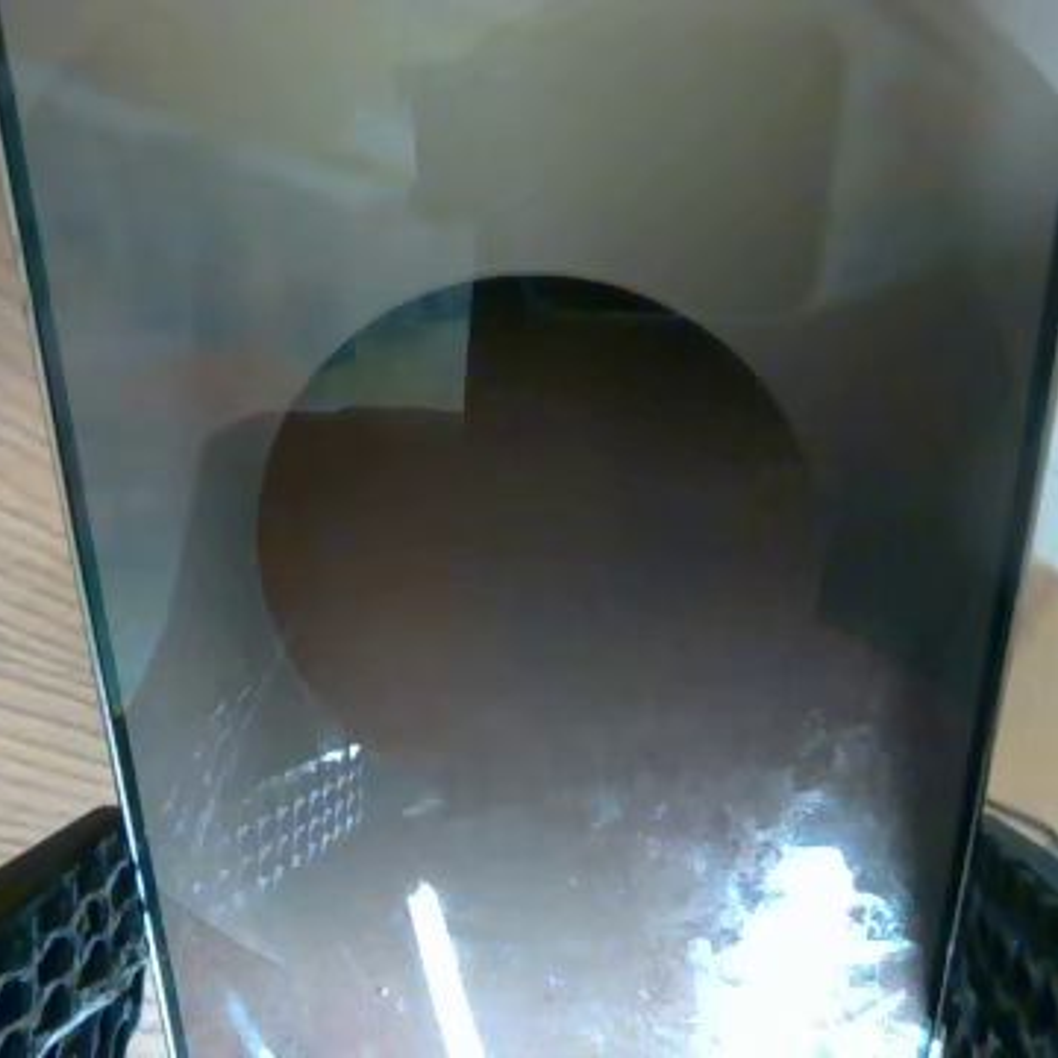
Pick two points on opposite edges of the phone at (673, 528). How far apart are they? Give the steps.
Real span ≈ 7.8 cm
Edges: (72, 528), (1027, 528)
Span in pixels = 1027 - 72 = 955 px
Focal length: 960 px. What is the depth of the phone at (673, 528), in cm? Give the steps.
Depth = focal length * real span / span in pixels = 960 * 7.8 / 955 = 7.8 cm
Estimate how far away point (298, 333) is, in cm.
7.3
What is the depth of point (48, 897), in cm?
7.9
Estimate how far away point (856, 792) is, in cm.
8.5
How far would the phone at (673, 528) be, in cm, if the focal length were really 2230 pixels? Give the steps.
Depth = focal length * real span / span in pixels = 2230 * 7.8 / 955 = 18.2 cm
